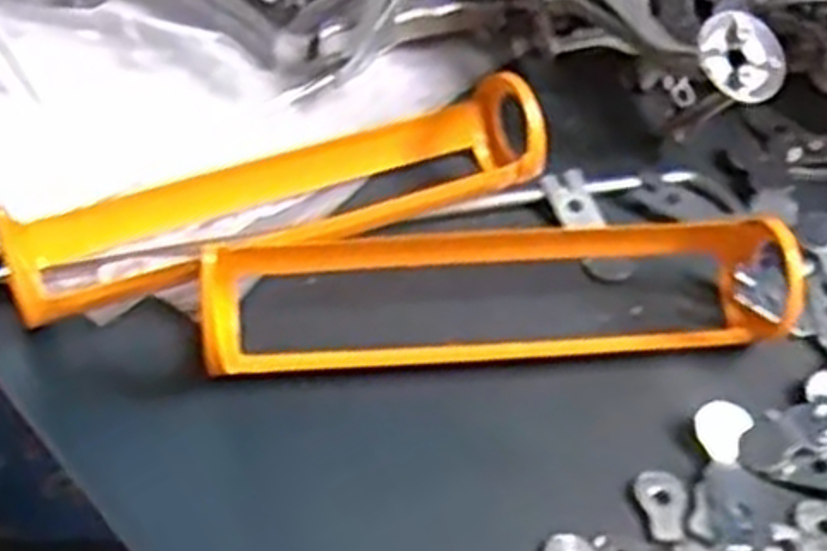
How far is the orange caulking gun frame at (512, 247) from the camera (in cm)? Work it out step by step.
Edges: (199, 312), (804, 275)
Actual span ≈ 26.0 cm
Span in pixels = √((804 − 199)² + (312 − 275)²) = 606 px
Focal length ≈ 1170 px
Distance from the camera = focal length × actual span ÷ span in pixels = 1170 × 26.0 ÷ 606 = 50.2 cm
